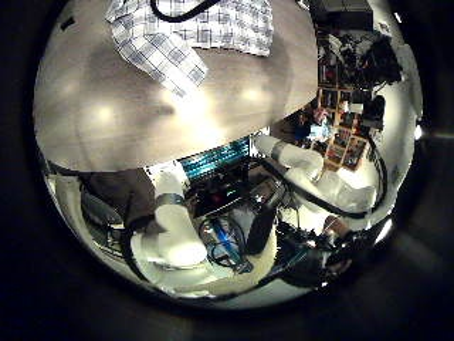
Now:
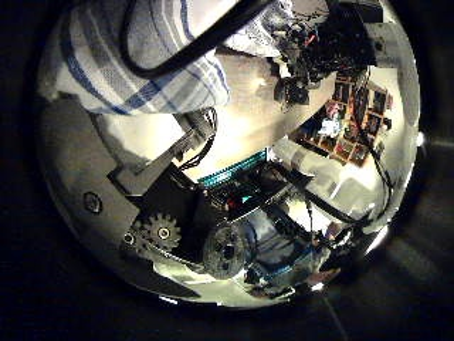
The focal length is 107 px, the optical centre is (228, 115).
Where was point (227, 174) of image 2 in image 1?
[210, 166]
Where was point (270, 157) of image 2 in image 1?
[253, 152]
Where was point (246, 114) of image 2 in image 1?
[223, 102]
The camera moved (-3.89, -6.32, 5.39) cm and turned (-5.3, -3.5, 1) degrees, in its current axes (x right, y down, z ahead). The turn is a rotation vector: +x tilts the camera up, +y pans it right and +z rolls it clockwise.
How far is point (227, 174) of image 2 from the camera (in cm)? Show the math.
In image 1: (210, 166)
Lens distortion: too large to triangulate
Depth ≈ 40.1 cm
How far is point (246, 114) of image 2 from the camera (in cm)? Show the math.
In image 1: (223, 102)
Lens distortion: small
Corrected for the turn = (223, 102) rotated by (5.3, 3.5, -1) degrees = (229, 92)
Shift in y = 92 − 114 = -22 px
Pixels from centre = 92 − 115 = -23 px
Depth = (focal length × move down − pixels from centre × move ahead) ÷ shift = (107 × (-6.32) − (-23) × 5.39) ÷ (-22) = (-676.24 − (-123.97)) ÷ (-22) = -552.27 ÷ (-22) = 25.1 cm
